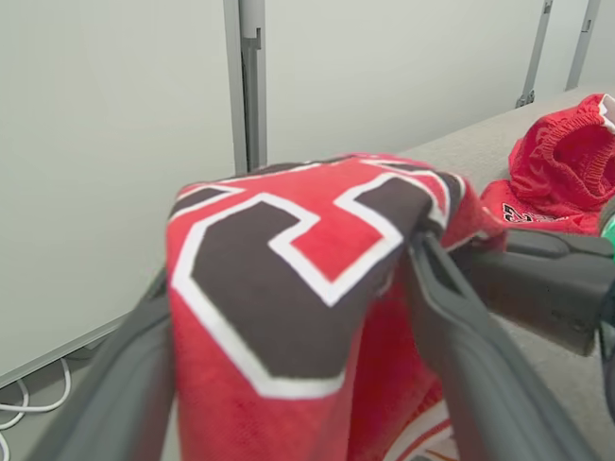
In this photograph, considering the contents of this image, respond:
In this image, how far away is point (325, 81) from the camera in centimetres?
86.2

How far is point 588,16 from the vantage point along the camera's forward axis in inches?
48.34

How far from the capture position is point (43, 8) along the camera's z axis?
51.4 cm

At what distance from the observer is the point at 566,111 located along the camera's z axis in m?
0.45

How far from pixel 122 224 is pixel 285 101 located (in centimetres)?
34.9

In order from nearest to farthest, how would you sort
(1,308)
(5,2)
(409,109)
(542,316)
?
(542,316) → (5,2) → (1,308) → (409,109)

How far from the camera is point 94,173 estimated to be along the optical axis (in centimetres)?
63.9

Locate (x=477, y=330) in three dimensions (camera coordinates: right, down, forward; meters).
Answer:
(0.026, 0.015, 0.070)

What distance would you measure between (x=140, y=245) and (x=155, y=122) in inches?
7.87

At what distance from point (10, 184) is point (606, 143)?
26.56 inches

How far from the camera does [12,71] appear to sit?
1.709 ft

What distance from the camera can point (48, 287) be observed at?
2.171ft

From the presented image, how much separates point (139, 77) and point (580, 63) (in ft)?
4.21

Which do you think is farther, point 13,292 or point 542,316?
point 13,292

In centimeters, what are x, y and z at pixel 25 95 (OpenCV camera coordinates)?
(-33.6, -16.1, 54.1)

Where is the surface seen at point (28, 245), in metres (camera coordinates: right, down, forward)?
(-0.371, 0.019, 0.619)

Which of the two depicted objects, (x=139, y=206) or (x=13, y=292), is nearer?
(x=13, y=292)

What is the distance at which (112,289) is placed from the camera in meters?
0.74

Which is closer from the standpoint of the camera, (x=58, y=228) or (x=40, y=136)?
(x=40, y=136)

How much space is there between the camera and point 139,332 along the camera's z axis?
78 mm

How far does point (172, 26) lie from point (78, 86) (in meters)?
0.15

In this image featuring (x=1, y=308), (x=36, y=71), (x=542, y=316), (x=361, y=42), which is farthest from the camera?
(x=361, y=42)

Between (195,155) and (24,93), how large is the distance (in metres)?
0.26
